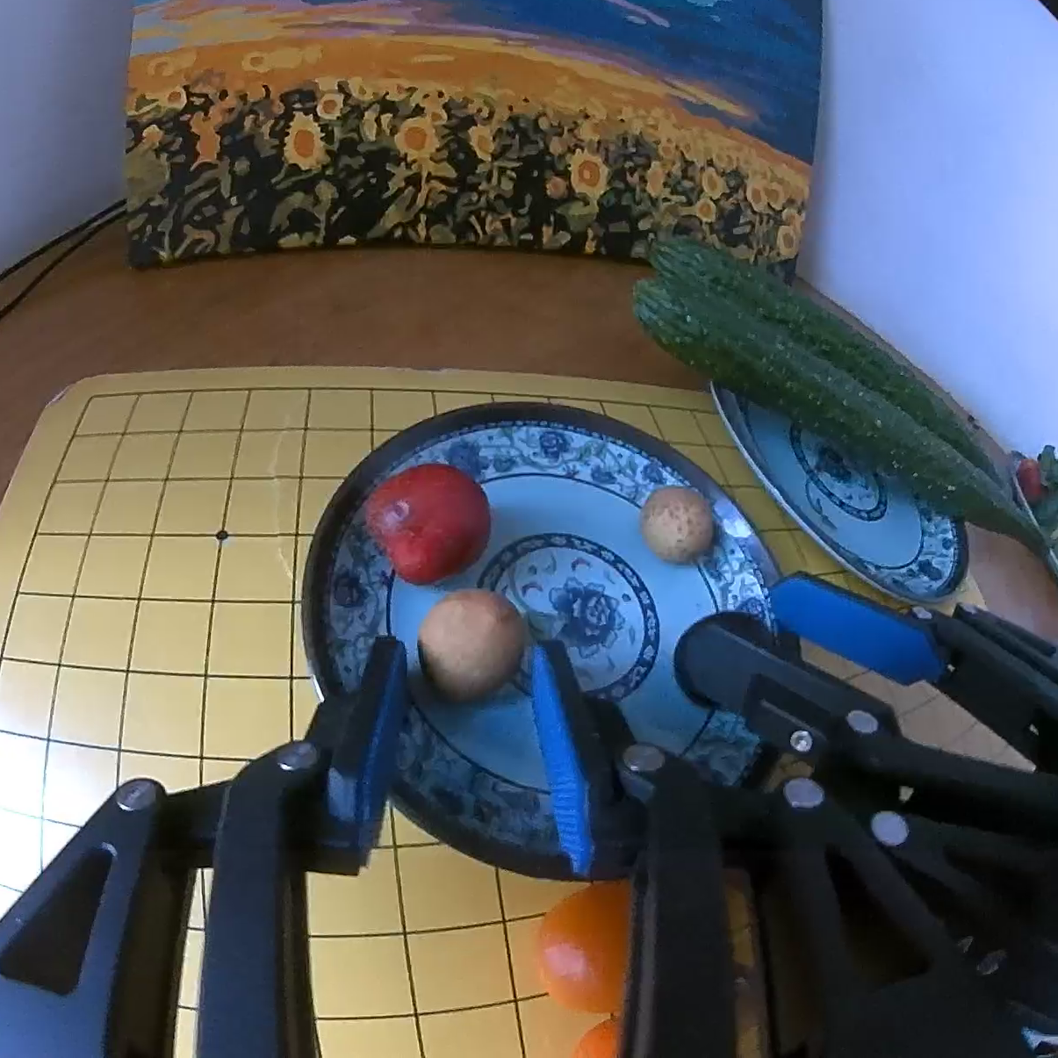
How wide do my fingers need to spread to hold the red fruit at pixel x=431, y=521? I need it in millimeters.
Around 30mm, I'd say.
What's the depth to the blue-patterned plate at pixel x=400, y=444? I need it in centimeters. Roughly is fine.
16cm.
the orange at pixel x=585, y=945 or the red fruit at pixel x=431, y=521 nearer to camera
The orange is closer.
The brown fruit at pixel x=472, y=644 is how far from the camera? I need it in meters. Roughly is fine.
0.12m from the camera.
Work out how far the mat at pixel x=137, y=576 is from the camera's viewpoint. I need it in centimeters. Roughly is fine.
Maybe 14cm.
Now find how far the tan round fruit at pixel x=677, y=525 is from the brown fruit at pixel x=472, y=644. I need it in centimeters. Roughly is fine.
They're about 8cm apart.
